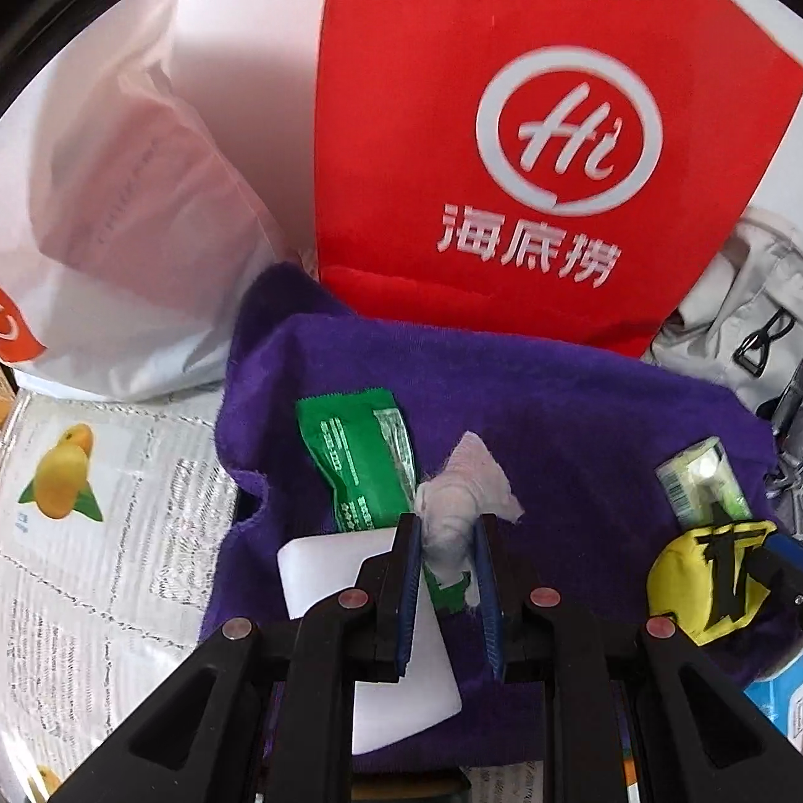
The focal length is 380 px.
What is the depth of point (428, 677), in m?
0.116
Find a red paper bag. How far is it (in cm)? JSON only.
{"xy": [545, 167], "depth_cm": 13.6}
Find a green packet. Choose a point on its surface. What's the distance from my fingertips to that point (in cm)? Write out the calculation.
Where the fingertips would meet: pixel (445, 528), depth ≈ 13.1 cm
Green packet: pixel (353, 463), depth ≈ 18.0 cm
Forward = object depth - fingertip depth = 18.0 - 13.1 = 4.9 cm
Right of the fingertips ≈ -4.5 cm
Down from the fingertips ≈ -1.8 cm
Distance = √(forward² + right² + down²) = √(4.9² + (-4.5)² + (-1.8)²) = 6.9 cm
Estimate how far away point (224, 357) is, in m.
0.179
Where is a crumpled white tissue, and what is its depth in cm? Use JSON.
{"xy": [464, 488], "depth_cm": 13.1}
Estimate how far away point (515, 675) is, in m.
0.064
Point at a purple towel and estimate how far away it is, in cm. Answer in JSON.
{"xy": [575, 420], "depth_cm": 23.0}
